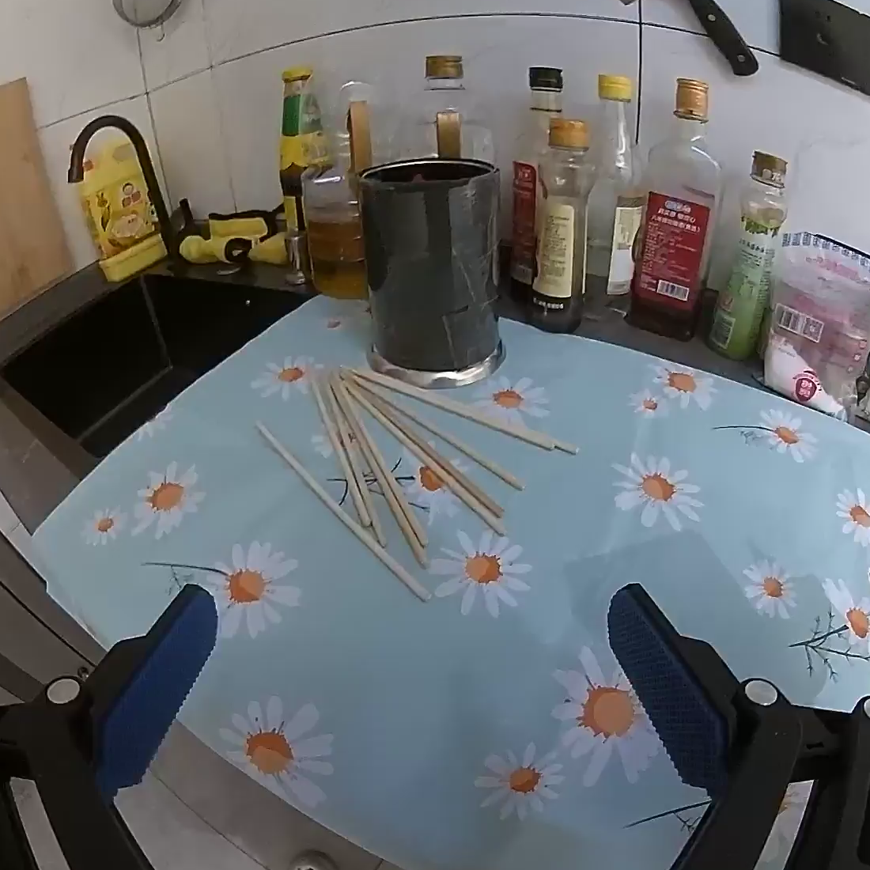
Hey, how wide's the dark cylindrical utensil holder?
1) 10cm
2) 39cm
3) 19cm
1
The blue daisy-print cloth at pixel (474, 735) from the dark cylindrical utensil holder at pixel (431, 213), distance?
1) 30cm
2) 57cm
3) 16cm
1
